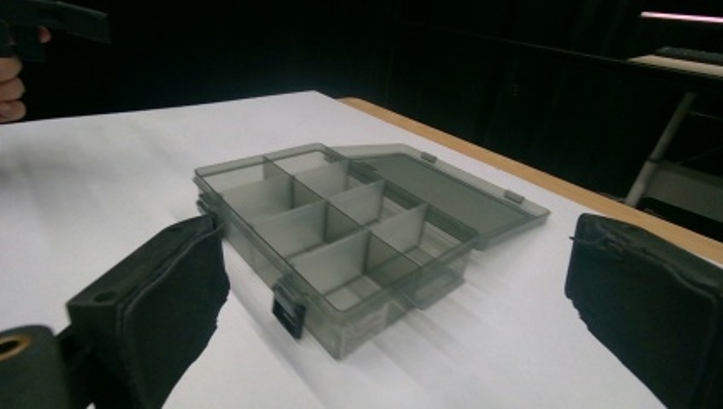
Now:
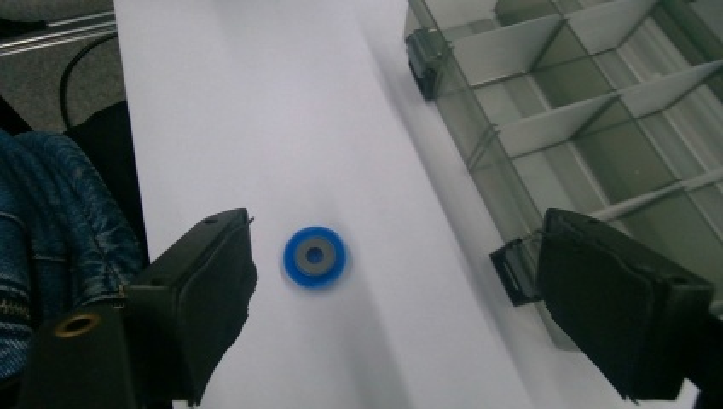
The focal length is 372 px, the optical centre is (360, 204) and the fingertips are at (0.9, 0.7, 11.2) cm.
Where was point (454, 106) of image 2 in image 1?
[243, 242]
